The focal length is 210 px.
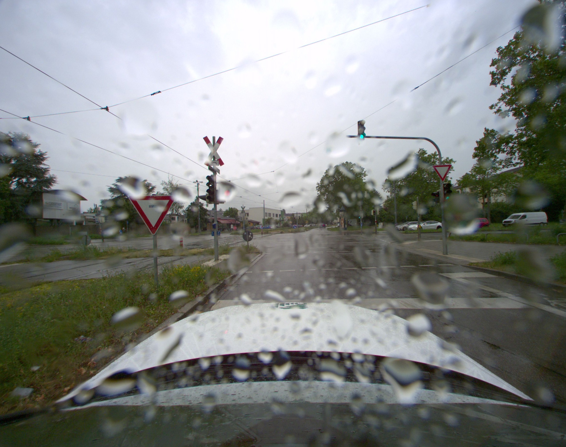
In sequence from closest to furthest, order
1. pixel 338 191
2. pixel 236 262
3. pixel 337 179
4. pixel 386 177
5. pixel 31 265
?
pixel 236 262, pixel 31 265, pixel 386 177, pixel 338 191, pixel 337 179

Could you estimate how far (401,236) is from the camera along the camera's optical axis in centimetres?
1972

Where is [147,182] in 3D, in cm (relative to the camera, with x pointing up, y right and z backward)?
(1247, -4461, -6793)

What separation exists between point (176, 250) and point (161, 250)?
1360 mm

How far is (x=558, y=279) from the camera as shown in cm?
488

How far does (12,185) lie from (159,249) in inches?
1598

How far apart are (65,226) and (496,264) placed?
194ft

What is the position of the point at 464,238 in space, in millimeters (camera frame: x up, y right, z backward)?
(-1087, 11987, -14284)

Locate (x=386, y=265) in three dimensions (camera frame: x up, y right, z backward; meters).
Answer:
(-1.47, 3.42, -7.27)

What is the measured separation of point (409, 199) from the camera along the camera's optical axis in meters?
40.4

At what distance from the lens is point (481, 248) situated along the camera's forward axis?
997 centimetres

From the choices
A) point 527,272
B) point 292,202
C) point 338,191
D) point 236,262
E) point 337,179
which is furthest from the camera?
point 337,179

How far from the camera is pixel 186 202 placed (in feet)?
166

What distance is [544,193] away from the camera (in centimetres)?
4366

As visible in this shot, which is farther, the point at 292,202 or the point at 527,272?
the point at 292,202

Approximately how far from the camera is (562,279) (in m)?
4.82

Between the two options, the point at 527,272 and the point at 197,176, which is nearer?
the point at 527,272

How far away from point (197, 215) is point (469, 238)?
49416 millimetres

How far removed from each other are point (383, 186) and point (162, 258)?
40236 mm

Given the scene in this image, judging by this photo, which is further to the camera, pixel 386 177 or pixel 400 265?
pixel 386 177

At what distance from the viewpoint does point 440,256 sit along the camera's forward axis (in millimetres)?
9112

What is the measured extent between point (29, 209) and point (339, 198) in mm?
57522

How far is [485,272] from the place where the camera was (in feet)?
20.3
